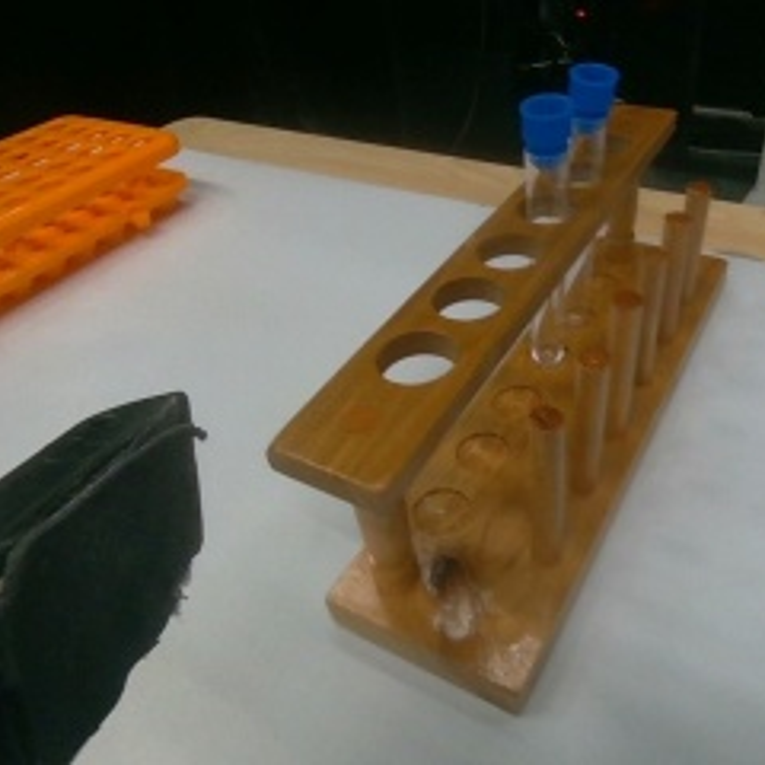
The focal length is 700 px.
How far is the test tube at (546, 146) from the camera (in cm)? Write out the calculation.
Real size ≈ 4.2 cm
Opposite edges: (546, 94), (546, 221)
Apparent size = 221 − 94 = 127 px
Depth = focal length × real size ÷ apparent size = 700 × 4.2 ÷ 127 = 23.1 cm
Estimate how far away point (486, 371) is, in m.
0.189
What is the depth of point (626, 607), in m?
0.220
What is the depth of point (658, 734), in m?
0.190
